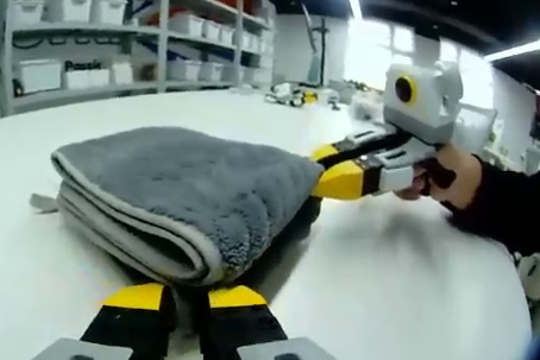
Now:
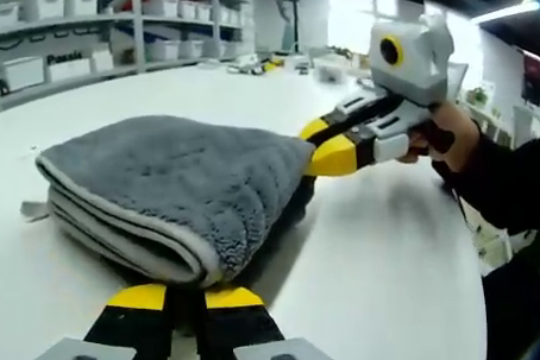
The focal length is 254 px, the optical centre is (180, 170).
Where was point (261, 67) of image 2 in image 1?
[300, 98]
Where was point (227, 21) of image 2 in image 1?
[248, 47]
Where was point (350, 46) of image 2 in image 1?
[367, 82]
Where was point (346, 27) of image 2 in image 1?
[364, 63]
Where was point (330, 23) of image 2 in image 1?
[347, 55]
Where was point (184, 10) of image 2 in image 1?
[209, 30]
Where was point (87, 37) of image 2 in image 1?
[108, 47]
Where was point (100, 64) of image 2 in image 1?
[119, 77]
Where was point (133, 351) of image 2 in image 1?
on the gripper
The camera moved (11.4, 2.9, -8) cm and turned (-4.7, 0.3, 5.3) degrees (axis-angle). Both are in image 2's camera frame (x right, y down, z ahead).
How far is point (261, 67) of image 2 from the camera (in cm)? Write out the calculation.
Match in image 1: (300, 98)
Lens distortion: too large to triangulate
Depth ≈ 101.7 cm
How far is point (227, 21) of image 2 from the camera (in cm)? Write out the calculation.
Match in image 1: (248, 47)
Lens distortion: too large to triangulate
Depth ≈ 339.8 cm
